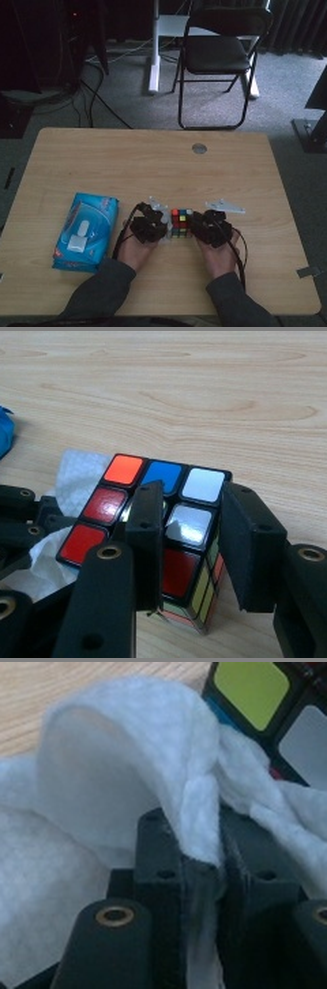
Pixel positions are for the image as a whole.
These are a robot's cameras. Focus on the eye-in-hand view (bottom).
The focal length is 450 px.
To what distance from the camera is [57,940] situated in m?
0.10

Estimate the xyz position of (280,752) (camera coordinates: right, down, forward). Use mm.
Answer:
(23, -15, 92)

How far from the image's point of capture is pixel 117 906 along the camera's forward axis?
6.8 cm

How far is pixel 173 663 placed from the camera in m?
0.14

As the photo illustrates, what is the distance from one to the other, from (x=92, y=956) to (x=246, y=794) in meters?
0.05

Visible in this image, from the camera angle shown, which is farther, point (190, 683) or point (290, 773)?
point (190, 683)

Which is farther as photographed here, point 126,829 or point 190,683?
point 190,683

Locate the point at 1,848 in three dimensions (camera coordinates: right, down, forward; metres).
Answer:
(-0.036, 0.005, 0.100)

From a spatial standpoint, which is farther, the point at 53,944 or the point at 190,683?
the point at 190,683

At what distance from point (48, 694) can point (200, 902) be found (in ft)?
0.25

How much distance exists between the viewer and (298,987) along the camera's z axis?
0.219 feet

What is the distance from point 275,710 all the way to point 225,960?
0.169 feet

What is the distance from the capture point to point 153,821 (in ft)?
0.29

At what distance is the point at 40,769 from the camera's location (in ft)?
0.33

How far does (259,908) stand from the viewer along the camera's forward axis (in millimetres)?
71

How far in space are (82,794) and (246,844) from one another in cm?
3.8

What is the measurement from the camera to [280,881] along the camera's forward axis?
2.73 inches
